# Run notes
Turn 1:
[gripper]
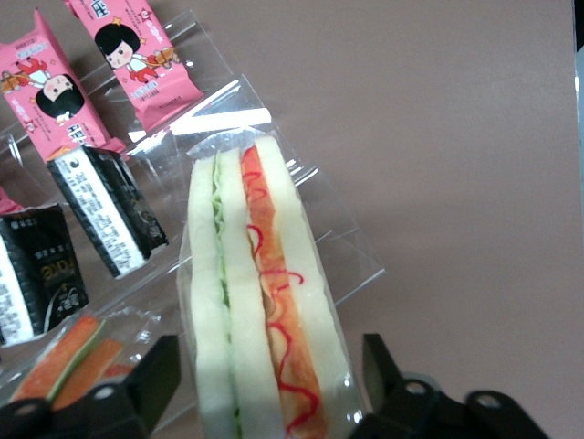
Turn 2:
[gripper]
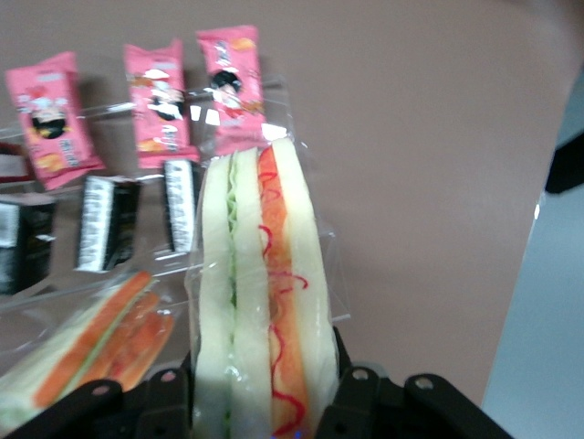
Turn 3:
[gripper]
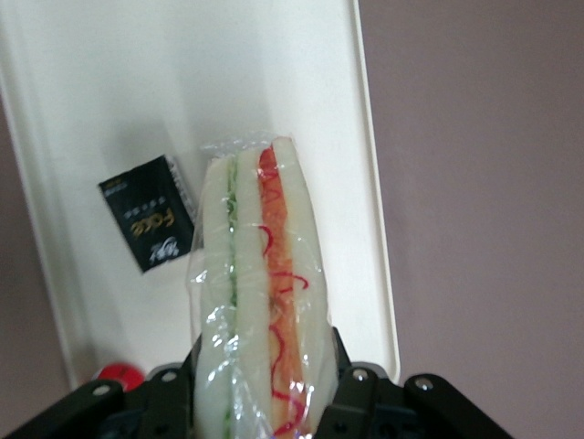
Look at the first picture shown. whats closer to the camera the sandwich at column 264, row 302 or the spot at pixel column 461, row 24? sandwich at column 264, row 302
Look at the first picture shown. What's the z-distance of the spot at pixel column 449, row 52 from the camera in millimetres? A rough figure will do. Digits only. 353
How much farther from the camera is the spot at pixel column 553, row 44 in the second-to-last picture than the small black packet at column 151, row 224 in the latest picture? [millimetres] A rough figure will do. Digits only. 212
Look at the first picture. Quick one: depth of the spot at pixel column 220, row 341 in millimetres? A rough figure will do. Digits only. 123
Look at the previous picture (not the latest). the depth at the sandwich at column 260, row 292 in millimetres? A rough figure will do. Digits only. 136
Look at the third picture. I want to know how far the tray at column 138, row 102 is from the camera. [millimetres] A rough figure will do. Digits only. 269
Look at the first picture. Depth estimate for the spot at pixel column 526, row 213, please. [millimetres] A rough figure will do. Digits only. 378
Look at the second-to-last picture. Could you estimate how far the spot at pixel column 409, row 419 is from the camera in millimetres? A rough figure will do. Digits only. 95
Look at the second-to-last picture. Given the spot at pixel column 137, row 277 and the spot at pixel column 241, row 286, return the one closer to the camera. spot at pixel column 241, row 286
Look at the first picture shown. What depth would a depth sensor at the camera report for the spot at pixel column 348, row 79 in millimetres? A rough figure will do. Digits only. 345
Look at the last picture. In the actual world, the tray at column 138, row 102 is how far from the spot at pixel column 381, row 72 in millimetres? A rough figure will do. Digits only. 187
